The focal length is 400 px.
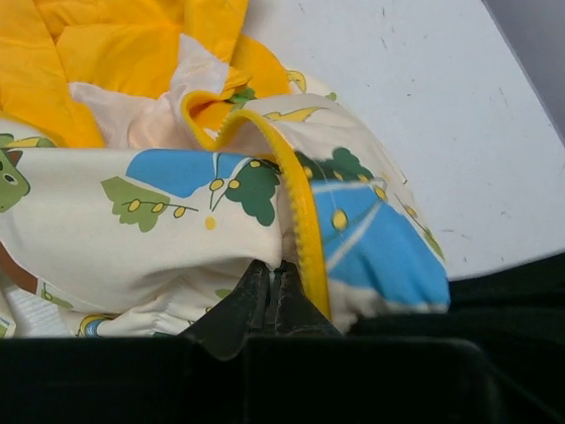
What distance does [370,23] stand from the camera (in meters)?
0.469

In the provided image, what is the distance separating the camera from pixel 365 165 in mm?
144

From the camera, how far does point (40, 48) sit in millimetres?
311

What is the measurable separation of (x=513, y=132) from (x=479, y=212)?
13.0 cm

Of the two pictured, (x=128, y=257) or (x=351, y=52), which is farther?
(x=351, y=52)

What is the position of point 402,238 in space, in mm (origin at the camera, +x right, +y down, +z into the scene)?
(39, 8, 126)

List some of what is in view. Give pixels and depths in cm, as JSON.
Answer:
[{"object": "yellow zipper teeth", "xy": [299, 213], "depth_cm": 12.2}]

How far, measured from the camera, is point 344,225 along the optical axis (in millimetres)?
122

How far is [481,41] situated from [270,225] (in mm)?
515

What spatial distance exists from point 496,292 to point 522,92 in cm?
50.2

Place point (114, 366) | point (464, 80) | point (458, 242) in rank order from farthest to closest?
point (464, 80) > point (458, 242) > point (114, 366)

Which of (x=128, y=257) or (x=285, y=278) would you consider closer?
(x=285, y=278)

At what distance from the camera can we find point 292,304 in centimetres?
9.9

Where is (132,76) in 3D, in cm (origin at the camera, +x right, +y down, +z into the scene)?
(-12.3, -11.1, 33.0)

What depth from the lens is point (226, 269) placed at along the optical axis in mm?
144

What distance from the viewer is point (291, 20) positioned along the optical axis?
438 millimetres

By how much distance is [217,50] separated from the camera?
1.072 feet

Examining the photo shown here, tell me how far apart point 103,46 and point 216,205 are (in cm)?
25.6
